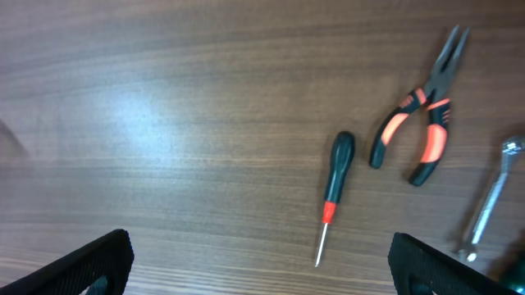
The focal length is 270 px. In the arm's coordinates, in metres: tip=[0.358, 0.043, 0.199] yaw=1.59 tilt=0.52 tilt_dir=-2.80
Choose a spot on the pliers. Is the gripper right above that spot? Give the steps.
Pliers: pixel (427, 97)
Spot straight below the gripper: (294, 188)
Offset right in the picture ~ 0.136 m
Offset up in the picture ~ 0.096 m
Picture right, in the arm's axes = (cos(yaw), sin(yaw)) = (cos(1.59), sin(1.59)) = (-0.019, 1.000)
Picture up, in the arm's axes = (-sin(yaw), cos(yaw)) = (-1.000, -0.019)
Move = offset right * picture right + offset up * picture up = 0.136 * (-0.019, 1.000) + 0.096 * (-1.000, -0.019) = (-0.099, 0.134) m
Target = tip + move = (0.358, 0.043) + (-0.099, 0.134) = (0.259, 0.177) m
Length of the move = sqrt((-0.099)**2 + 0.134**2) = 0.167 m
Lined up (within 0.02 m)? 0.167 >= 0.02, so no
